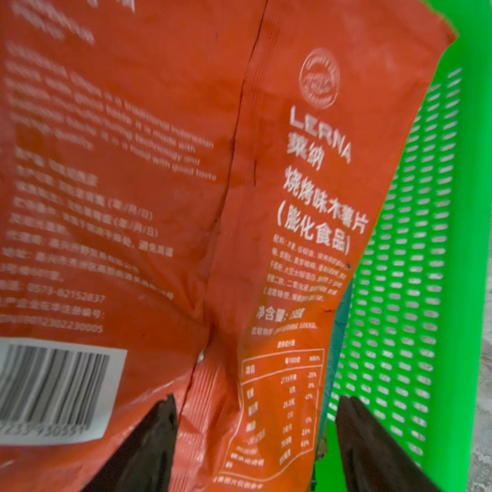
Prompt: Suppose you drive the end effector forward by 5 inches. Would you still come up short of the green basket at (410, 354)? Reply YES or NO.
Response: NO.

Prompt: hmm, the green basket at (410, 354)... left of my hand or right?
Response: Right.

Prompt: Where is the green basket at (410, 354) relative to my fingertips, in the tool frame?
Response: Right 3.5 inches, down 1.4 inches, forward 2.2 inches.

